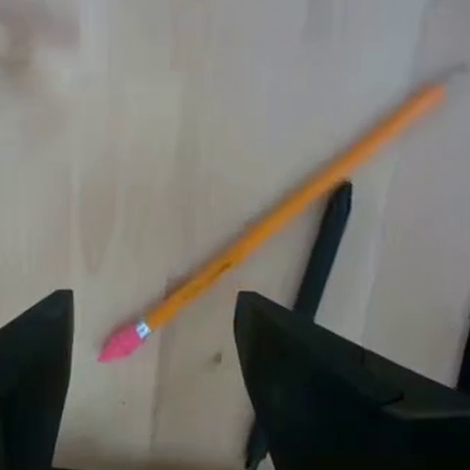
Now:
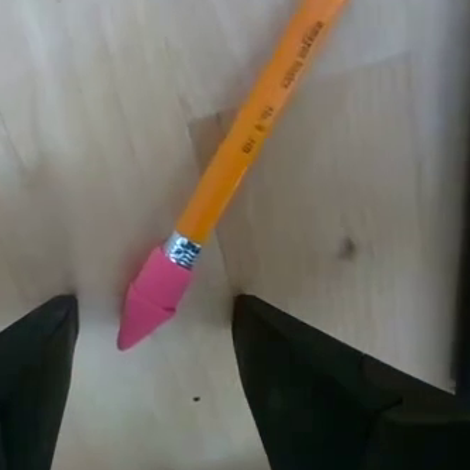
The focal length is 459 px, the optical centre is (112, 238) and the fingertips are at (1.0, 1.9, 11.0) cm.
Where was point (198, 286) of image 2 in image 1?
[145, 349]
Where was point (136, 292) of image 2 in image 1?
[116, 340]
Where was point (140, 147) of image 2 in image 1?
[142, 279]
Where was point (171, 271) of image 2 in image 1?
[134, 336]
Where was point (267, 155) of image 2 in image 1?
[192, 305]
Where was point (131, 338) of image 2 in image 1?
[105, 358]
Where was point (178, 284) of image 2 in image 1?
[135, 342]
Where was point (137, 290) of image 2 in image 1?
[117, 339]
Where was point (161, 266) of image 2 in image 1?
[131, 334]
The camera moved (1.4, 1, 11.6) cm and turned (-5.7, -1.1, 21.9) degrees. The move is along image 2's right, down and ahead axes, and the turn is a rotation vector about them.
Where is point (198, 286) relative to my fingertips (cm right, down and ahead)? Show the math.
In image 1: (145, 349)
Lens distortion: small, but there's too little parallax to triangulate reliably
Depth ≈ 10.6 cm
Right of the camera = (x - centre x) × depth / focal length = (198 - 112) × 10.6 / 459 = 2.0 cm
Down from the camera = (y - centre y) × depth / focal length = (286 - 238) × 10.6 / 459 = 1.1 cm
From the fingertips = (right, down, depth) - fingertips = (2.0, 1.1, 10.6) - (1.0, 1.9, 11.0) = (1.0, -0.8, -0.4) cm
Would the fingertips close on that exact spot? yes
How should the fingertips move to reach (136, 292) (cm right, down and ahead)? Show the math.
In image 1: (116, 340)
Lens distortion: small
Without the rotation = (116, 340) rotated by (5.7, 1.1, -21.9) degrees = (153, 284)
Shift in x = 153 - 136 = 17 px
Pixels from centre = 153 - 112 = 41 px
Depth = (focal length × move right - pixels from centre × move ahead) / shift = (459 × 1.4 - 41 × 11.6) / 17 = (642.6 - 475.6) / 17 = 167 / 17 = 9.8 cm
Right of the camera = (x - centre x) × depth / focal length = (136 - 112) × 9.8 / 459 = 0.5 cm
Down from the camera = (y - centre y) × depth / focal length = (292 - 238) × 9.8 / 459 = 1.2 cm
From the fingertips = (right, down, depth) - fingertips = (0.5, 1.2, 9.8) - (1.0, 1.9, 11.0) = (-0.5, -0.7, -1.2) cm
Would the fingertips close on that exact spot? maybe
